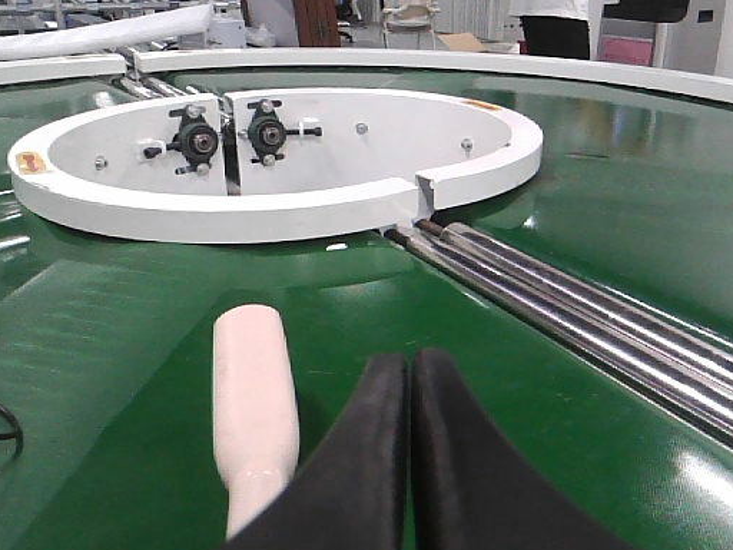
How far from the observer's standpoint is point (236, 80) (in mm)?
1524

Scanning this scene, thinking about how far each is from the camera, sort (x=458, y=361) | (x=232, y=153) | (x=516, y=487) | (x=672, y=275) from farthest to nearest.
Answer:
1. (x=232, y=153)
2. (x=672, y=275)
3. (x=458, y=361)
4. (x=516, y=487)

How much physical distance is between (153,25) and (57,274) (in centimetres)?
154.9

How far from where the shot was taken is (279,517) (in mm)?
81

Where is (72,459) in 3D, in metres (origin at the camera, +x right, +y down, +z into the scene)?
(-0.154, 0.096, 0.392)

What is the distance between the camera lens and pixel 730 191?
0.801 metres

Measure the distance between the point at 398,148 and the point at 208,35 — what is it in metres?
1.086

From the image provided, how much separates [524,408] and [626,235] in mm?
321

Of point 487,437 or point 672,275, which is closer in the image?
point 487,437

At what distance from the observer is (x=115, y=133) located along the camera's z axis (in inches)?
39.02

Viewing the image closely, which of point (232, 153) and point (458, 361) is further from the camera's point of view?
point (232, 153)

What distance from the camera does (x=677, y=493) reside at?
35.7 cm

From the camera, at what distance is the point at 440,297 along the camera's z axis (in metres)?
0.559

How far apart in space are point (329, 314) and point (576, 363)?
181 millimetres

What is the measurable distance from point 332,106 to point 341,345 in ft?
2.464

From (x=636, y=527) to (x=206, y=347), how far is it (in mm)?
291

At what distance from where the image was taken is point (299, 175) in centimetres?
119.3

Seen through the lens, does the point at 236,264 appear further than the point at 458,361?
Yes

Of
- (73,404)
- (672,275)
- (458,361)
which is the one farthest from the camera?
(672,275)

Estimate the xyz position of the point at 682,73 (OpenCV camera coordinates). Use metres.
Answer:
(0.635, -0.405, 1.379)

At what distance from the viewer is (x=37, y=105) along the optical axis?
1.251 meters

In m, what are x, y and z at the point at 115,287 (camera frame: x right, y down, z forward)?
(-0.199, 0.009, 0.579)

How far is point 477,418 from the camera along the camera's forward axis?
9.9 cm
